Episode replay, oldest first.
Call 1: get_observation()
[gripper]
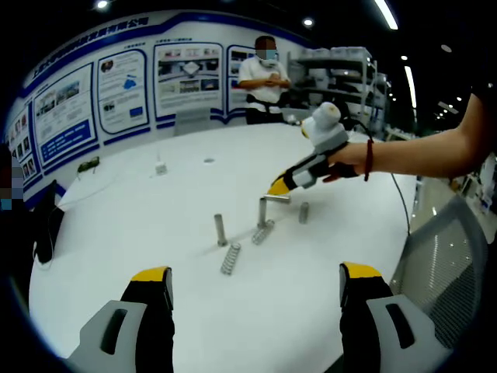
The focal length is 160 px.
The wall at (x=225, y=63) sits 181.1 cm from the camera.
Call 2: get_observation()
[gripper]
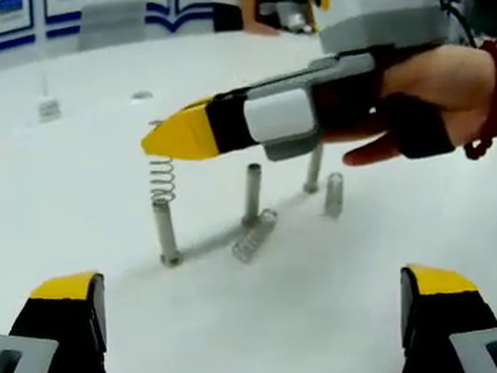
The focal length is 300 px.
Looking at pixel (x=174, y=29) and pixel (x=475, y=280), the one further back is pixel (x=174, y=29).
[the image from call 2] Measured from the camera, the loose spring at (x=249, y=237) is 24.3 cm away.
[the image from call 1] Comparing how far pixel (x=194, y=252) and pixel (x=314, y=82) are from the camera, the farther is pixel (x=314, y=82).
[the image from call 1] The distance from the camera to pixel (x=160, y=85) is 150.0 cm.
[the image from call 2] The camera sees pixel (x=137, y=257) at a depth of 22.5 cm.
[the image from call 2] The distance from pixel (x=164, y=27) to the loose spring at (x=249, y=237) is 232.4 cm.
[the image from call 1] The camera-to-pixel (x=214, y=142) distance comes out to 78.2 cm.
